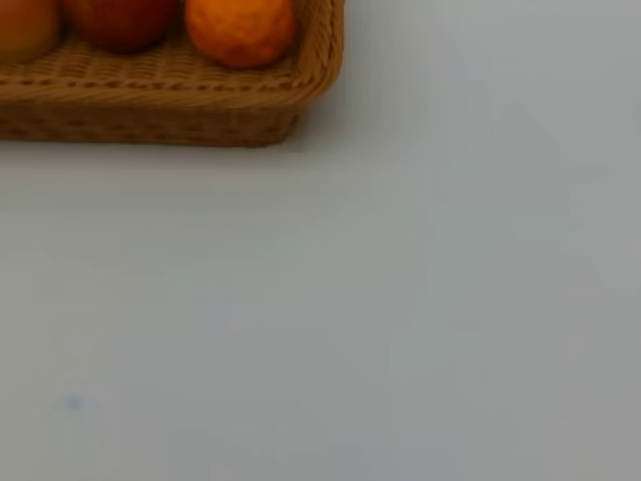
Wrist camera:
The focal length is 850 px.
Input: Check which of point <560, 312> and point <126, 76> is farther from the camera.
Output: Point <126, 76>
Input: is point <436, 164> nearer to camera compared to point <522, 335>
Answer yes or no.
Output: No
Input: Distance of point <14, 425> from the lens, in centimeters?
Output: 42.6 cm
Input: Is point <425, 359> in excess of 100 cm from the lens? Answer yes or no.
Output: No
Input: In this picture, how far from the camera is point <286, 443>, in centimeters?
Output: 42.4 cm
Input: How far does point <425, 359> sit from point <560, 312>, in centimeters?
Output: 8.4 cm
